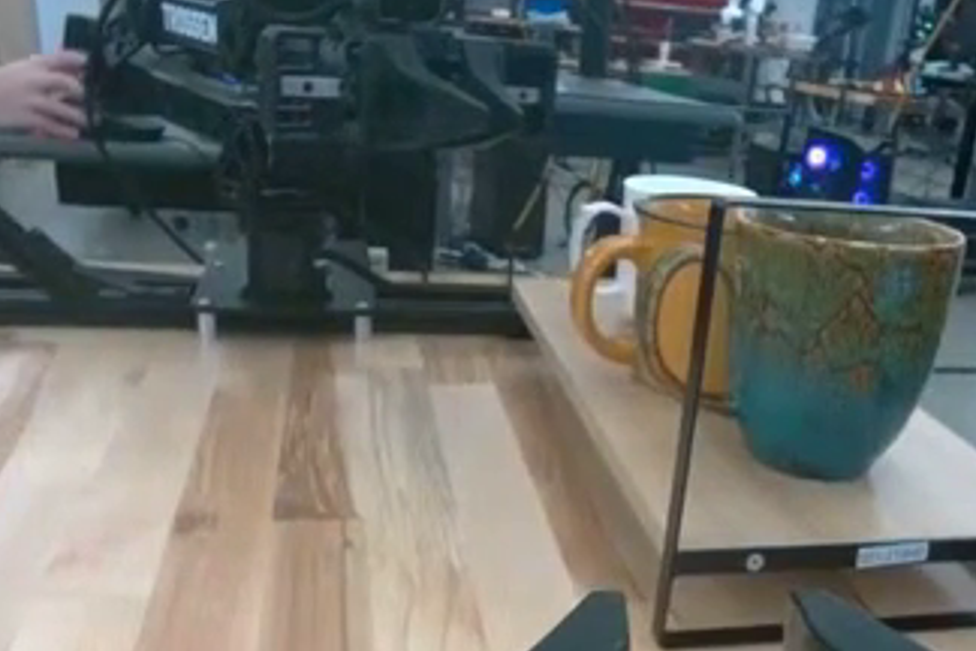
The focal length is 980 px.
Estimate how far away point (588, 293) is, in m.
0.537
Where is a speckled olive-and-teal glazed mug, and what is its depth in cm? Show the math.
Location: (838, 272)
Opposite edges: (828, 479), (846, 211)
Span in pixels = sqrt((846 - 828)^2 + (479 - 211)^2) = 269 px
Actual span: about 12.2 cm
Depth = focal length * actual span / span in pixels = 980 * 12.2 / 269 = 44.4 cm
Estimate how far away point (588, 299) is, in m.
0.538
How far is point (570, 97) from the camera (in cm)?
111.9
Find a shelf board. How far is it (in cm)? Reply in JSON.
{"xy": [941, 495], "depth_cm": 45.9}
